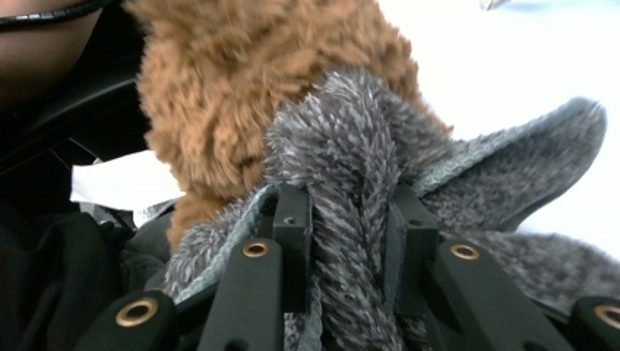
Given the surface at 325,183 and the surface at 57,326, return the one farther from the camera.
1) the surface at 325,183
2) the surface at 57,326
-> 2) the surface at 57,326
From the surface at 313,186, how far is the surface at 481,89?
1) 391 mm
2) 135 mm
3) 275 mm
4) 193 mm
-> 4) 193 mm
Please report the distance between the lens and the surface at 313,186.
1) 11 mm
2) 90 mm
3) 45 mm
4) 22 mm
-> 2) 90 mm
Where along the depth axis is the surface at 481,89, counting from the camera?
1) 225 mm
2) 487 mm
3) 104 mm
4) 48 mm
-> 1) 225 mm
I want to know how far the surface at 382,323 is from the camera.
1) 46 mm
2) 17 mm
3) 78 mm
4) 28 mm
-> 3) 78 mm
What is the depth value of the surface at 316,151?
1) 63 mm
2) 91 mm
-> 2) 91 mm
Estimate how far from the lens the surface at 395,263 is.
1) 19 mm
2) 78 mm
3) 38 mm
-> 2) 78 mm
